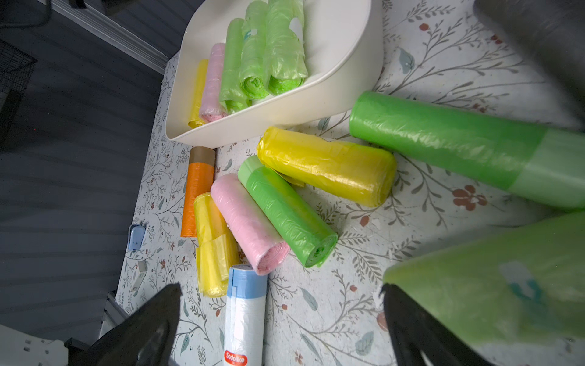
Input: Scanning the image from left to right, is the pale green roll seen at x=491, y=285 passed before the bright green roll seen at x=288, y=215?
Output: No.
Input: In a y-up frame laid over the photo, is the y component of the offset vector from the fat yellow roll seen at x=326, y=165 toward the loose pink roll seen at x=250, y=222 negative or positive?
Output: Negative.
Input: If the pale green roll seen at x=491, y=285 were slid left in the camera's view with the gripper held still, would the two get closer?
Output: Yes.
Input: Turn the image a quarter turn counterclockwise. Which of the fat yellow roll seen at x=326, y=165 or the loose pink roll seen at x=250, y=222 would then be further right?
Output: The loose pink roll.
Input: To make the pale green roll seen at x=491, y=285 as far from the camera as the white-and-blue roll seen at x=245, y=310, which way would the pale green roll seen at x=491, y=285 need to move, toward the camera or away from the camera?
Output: Away from the camera.
